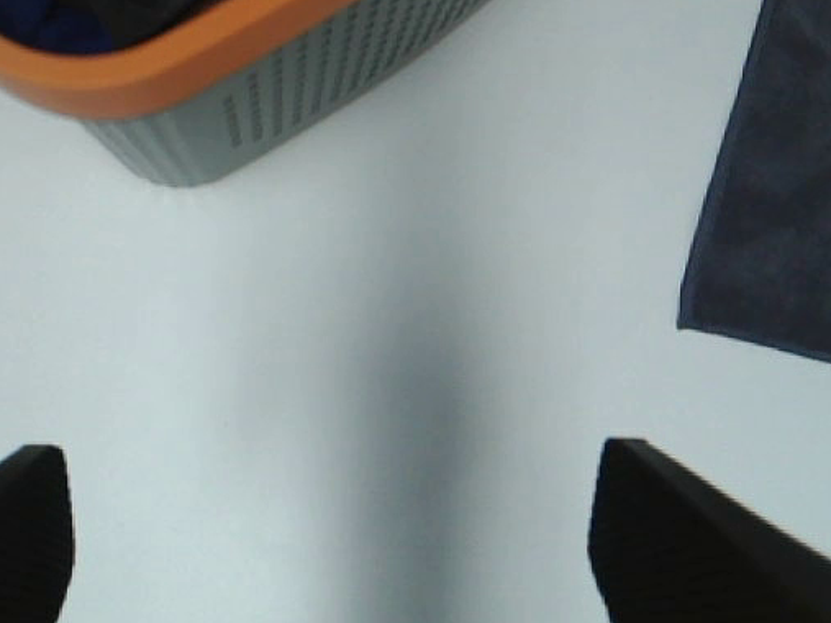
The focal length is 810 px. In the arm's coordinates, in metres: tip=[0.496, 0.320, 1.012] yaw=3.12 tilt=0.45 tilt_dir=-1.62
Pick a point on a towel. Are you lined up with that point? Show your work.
Towel: at (781, 176)
Where the gripper would land: (308, 398)
Gap right in the image ≈ 0.241 m
Gap up in the image ≈ 0.117 m
Image right, in the arm's axes = (cos(yaw), sin(yaw)) = (cos(3.12), sin(3.12)) = (-1.000, 0.022)
Image up, in the arm's axes = (-sin(yaw), cos(yaw)) = (-0.022, -1.000)
Move = gap right × image right + gap up × image up = 0.241 × (-1.000, 0.022) + 0.117 × (-0.022, -1.000) = (-0.244, -0.112) m
New position = tip + move = (0.496, 0.320) + (-0.244, -0.112) = (0.252, 0.208) m
Distance to move = √((-0.244)² + (-0.112)²) = 0.268 m
Lined up (within 0.02 m)? 0.268 ≥ 0.02, so no
